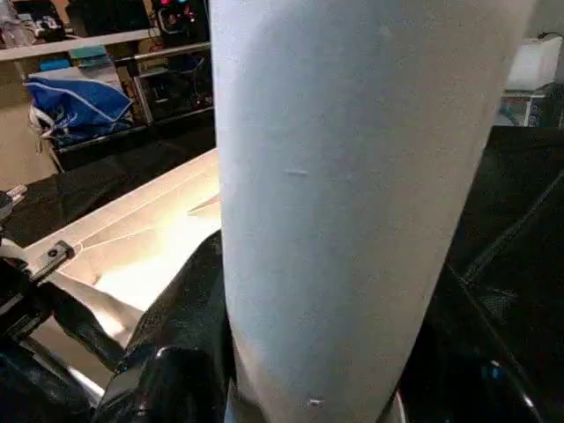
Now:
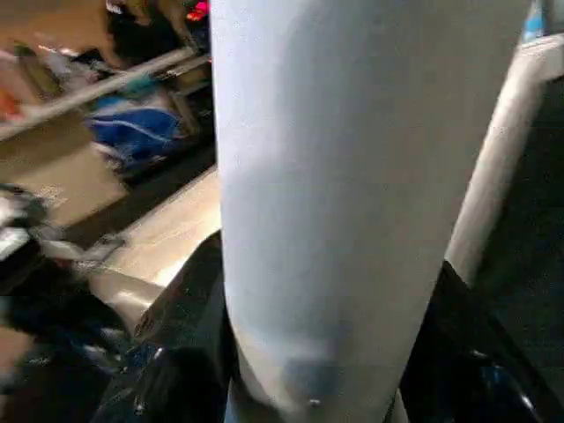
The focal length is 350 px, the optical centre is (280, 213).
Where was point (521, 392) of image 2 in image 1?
on the gripper
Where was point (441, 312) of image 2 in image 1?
on the gripper
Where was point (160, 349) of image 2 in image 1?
on the gripper
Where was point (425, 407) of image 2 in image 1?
on the gripper
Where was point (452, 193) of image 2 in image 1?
on the gripper
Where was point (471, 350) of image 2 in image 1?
on the gripper
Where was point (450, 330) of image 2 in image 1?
on the gripper
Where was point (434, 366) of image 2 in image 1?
on the gripper
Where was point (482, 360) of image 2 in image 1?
on the gripper
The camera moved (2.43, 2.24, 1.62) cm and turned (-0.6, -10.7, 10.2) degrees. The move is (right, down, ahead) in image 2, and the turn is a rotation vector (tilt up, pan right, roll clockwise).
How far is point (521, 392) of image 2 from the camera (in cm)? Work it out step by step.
Match in image 1: it moves with the camera, so can't triangulate
Depth ≈ 5.4 cm
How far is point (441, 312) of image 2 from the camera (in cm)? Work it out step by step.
Match in image 1: it moves with the camera, so can't triangulate
Depth ≈ 6.6 cm
